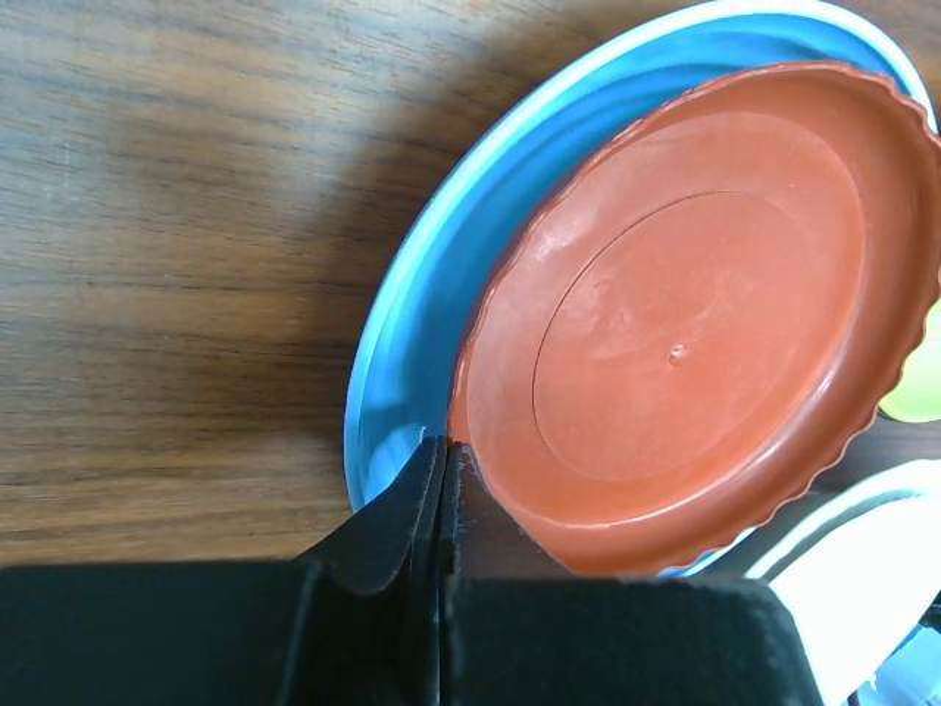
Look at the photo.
<question>you're the gripper. is the blue plate at pixel [400, 381] less than 5 centimetres from your fingertips? Return a boolean.</question>
<answer>true</answer>
<question>I need the distance from the fingertips to the red plate at pixel [703, 316]. Tell me briefly.</question>
<answer>approx 8.4 centimetres</answer>
